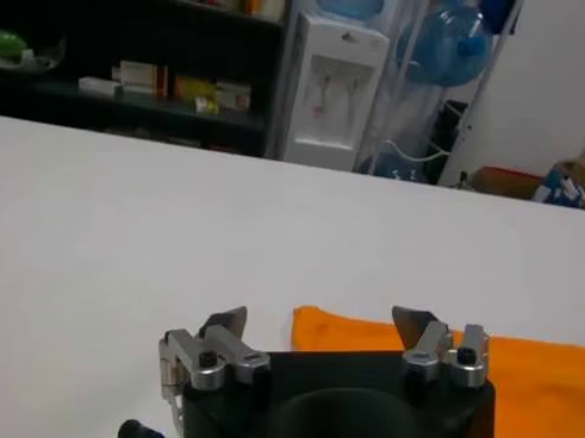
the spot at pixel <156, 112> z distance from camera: 150.9 cm
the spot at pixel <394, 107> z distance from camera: 188.7 cm
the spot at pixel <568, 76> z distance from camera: 187.8 cm
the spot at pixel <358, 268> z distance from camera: 35.4 cm
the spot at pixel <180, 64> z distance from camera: 168.0 cm
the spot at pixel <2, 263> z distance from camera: 27.9 cm
